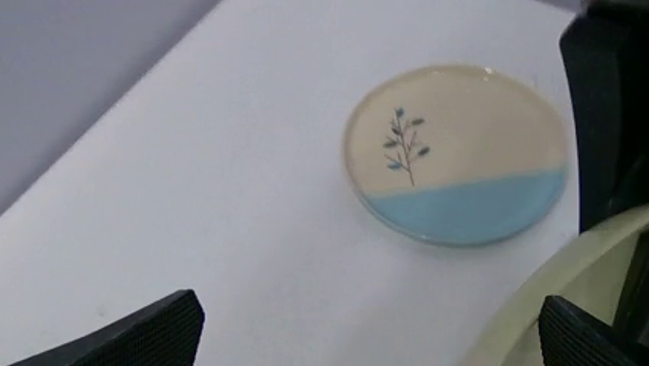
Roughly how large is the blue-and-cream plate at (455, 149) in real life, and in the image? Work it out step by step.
Physical size ≈ 20.3 cm
Edges: (345, 155), (567, 155)
Size in pixels = 567 - 345 = 222 px
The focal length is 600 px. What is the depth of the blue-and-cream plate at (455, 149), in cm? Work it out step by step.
Distance from the camera = focal length × physical size / size in pixels = 600 × 20.3 / 222 = 54.9 cm
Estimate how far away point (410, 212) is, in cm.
51.8
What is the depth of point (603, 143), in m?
0.172
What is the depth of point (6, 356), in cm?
46.1
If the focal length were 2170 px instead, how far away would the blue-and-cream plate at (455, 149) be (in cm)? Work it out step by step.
Distance from the camera = focal length × physical size / size in pixels = 2170 × 20.3 / 222 = 198.4 cm
